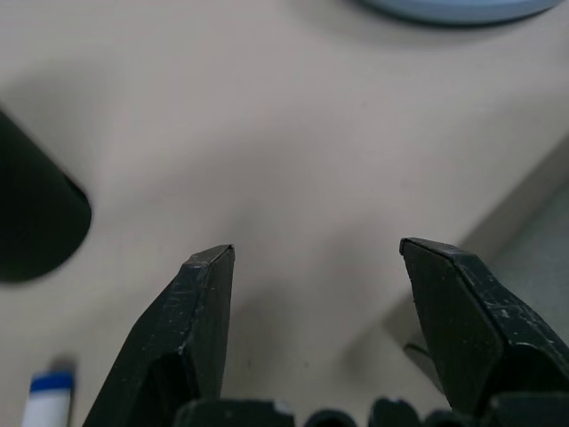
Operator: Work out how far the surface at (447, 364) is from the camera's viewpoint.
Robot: That's 7.6 cm.
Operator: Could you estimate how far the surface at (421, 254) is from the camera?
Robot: Roughly 9.3 cm.
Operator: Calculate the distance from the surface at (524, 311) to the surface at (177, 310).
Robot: That's roughly 6.5 cm.
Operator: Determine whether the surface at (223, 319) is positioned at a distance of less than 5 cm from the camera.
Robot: no
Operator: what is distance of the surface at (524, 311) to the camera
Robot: Roughly 6.4 cm from the viewpoint.
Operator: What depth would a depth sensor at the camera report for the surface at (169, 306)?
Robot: Approximately 6.7 cm.
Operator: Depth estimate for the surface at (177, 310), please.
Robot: About 6.6 cm from the camera.
